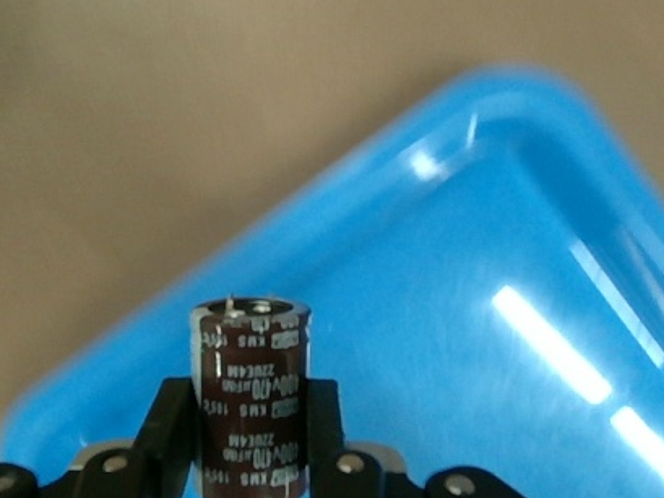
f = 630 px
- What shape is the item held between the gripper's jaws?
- It is a cylinder.
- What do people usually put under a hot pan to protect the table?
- A trivet
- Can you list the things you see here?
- I can see a brown capacitor, a black gripper, a blue tray and a tan surface beneath it.
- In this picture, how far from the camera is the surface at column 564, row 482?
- Its depth is about 0.257 metres.
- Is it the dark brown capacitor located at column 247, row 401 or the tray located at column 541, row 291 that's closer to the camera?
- That would be the dark brown capacitor.
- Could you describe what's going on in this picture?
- A black gripper is holding a dark brown capacitor with pale printing on its side. Below it is a shiny blue tray reflecting bright lights, resting on a plain tan surface that looks blurry.
